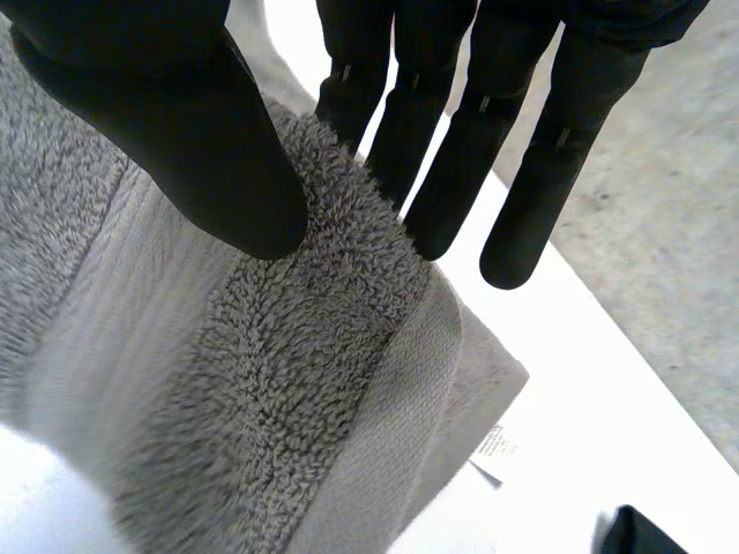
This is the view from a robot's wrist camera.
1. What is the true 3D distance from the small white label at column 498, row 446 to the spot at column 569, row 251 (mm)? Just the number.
346
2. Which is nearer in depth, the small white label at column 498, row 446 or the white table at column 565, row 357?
small white label
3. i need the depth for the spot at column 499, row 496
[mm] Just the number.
234
